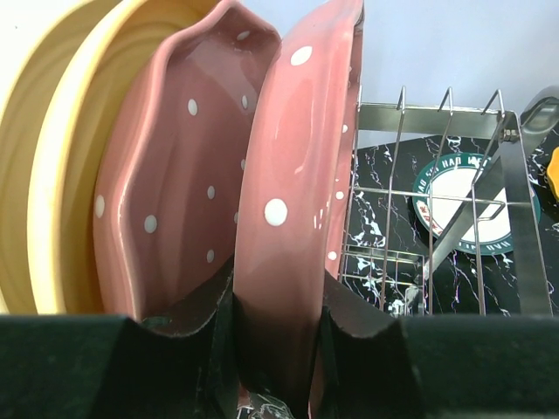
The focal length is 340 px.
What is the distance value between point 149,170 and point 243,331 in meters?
0.054

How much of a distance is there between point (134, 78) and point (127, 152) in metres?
0.028

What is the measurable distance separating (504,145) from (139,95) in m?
0.254

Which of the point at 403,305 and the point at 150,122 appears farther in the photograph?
the point at 403,305

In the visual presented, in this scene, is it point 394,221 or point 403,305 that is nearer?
point 403,305

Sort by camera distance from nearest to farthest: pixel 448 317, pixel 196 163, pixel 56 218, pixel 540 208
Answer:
pixel 448 317
pixel 56 218
pixel 196 163
pixel 540 208

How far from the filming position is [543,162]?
61.7 centimetres

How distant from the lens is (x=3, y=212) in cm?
9.7

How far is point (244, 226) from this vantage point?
0.095 m

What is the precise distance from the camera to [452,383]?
30mm

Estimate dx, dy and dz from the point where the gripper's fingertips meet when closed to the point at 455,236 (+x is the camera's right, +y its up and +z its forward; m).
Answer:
(0.201, -0.008, 0.236)

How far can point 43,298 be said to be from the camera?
0.086m

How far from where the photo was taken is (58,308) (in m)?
0.085

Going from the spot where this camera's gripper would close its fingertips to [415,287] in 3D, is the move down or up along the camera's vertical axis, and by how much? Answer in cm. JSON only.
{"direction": "down", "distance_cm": 10.1}

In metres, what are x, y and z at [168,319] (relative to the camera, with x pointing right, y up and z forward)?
(-0.024, -0.023, 0.072)

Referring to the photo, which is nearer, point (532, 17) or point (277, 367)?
point (277, 367)

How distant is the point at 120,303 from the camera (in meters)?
0.095

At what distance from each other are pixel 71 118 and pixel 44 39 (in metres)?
0.042

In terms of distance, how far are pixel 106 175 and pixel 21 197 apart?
0.031 m

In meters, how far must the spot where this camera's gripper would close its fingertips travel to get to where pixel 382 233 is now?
0.483

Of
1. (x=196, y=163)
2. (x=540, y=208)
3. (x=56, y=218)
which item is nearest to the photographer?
(x=56, y=218)

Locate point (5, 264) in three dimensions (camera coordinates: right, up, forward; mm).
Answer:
(-80, -15, 98)

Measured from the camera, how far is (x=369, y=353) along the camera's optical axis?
0.149 ft

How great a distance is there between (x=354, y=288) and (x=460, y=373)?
0.549 meters

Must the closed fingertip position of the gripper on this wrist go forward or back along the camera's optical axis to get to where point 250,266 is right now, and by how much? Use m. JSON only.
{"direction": "back", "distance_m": 0.056}

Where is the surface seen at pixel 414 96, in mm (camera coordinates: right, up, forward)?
(232, 202, 587)

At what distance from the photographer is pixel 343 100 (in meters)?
0.095
